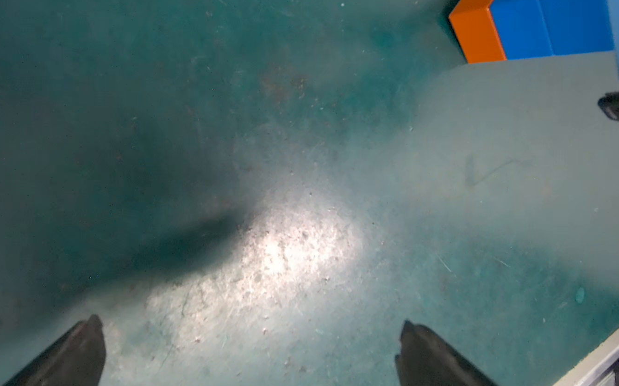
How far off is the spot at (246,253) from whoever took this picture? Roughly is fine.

5 in

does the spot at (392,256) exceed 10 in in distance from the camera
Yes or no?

no

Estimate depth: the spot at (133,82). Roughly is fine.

4 in

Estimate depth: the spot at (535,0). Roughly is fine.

5 in

